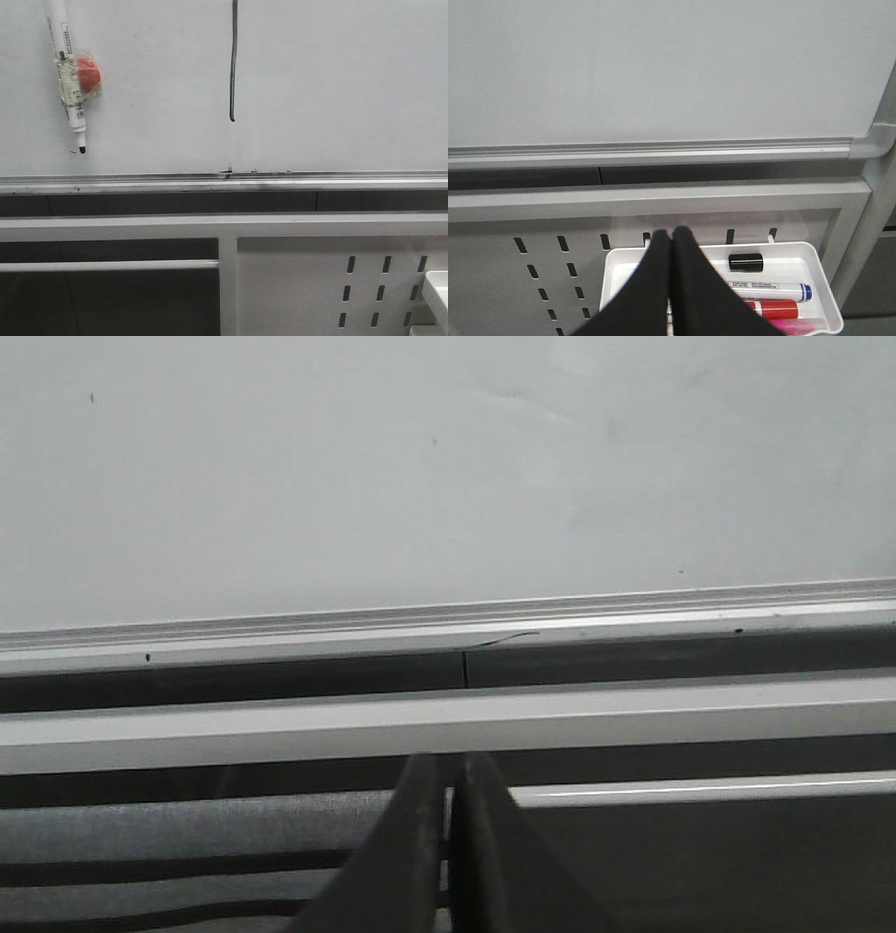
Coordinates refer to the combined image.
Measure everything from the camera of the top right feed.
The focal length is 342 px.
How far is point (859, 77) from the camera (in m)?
0.225
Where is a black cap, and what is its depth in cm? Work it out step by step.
Location: (746, 262)
Edges: (729, 264), (763, 262)
Size in the image = √((763 − 729)² + (264 − 262)²) = 34 px
Physical size ≈ 3.2 cm
Depth = focal length × physical size / size in the image = 342 × 3.2 / 34 = 32.2 cm
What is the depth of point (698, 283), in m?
0.080
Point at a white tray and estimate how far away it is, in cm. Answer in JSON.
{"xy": [812, 255], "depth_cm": 32.3}
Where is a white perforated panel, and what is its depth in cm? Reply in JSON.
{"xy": [546, 273], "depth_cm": 35.5}
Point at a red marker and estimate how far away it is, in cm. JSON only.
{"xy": [773, 308], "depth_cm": 29.0}
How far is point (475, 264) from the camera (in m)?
0.342
